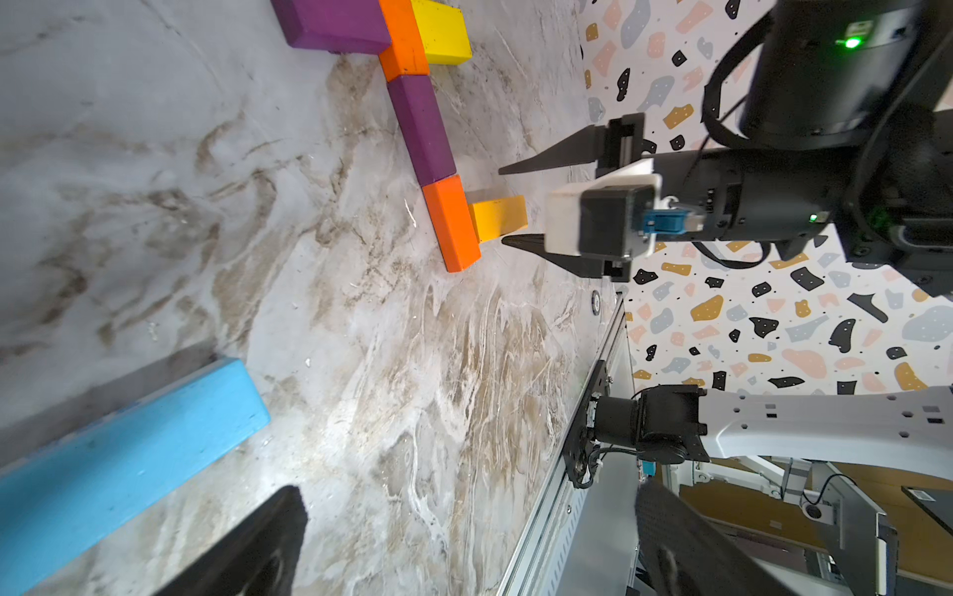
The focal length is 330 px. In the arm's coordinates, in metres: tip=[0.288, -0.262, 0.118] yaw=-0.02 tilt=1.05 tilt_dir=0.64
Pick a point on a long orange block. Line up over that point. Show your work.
Long orange block: pixel (444, 195)
Spot straight below the gripper: (288, 438)
Gap right in the image ≈ 0.090 m
Gap up in the image ≈ 0.137 m
Image right, in the arm's axes = (cos(yaw), sin(yaw)) = (cos(-0.02), sin(-0.02)) = (1.000, -0.020)
Image up, in the arm's axes = (-sin(yaw), cos(yaw)) = (0.020, 1.000)
Move = gap right × image right + gap up × image up = 0.090 × (1.000, -0.020) + 0.137 × (0.020, 1.000) = (0.093, 0.135) m
Goal = tip + move = (0.288, -0.262) + (0.093, 0.135) = (0.381, -0.127) m
Length of the move = √(0.093² + 0.135²) = 0.164 m
Lined up before moving (within 0.02 m)? 0.164 ≥ 0.02, so no
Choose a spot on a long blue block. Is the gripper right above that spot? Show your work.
Long blue block: pixel (91, 481)
Spot straight below the gripper: (288, 438)
Gap right in the image ≈ -0.064 m
Gap up in the image ≈ 0.004 m
Image right, in the arm's axes = (cos(yaw), sin(yaw)) = (cos(-0.02), sin(-0.02)) = (1.000, -0.020)
Image up, in the arm's axes = (-sin(yaw), cos(yaw)) = (0.020, 1.000)
Move = gap right × image right + gap up × image up = -0.064 × (1.000, -0.020) + 0.004 × (0.020, 1.000) = (-0.064, 0.005) m
Goal = tip + move = (0.288, -0.262) + (-0.064, 0.005) = (0.224, -0.257) m
Length of the move = √((-0.064)² + 0.005²) = 0.064 m
Lined up (within 0.02 m)? 0.064 ≥ 0.02, so no
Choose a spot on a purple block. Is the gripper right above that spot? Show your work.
Purple block: pixel (412, 90)
Spot straight below the gripper: (288, 438)
Gap right in the image ≈ 0.057 m
Gap up in the image ≈ 0.189 m
Image right, in the arm's axes = (cos(yaw), sin(yaw)) = (cos(-0.02), sin(-0.02)) = (1.000, -0.020)
Image up, in the arm's axes = (-sin(yaw), cos(yaw)) = (0.020, 1.000)
Move = gap right × image right + gap up × image up = 0.057 × (1.000, -0.020) + 0.189 × (0.020, 1.000) = (0.061, 0.188) m
Goal = tip + move = (0.288, -0.262) + (0.061, 0.188) = (0.349, -0.074) m
Length of the move = √(0.061² + 0.188²) = 0.198 m
Lined up (within 0.02 m)? 0.198 ≥ 0.02, so no
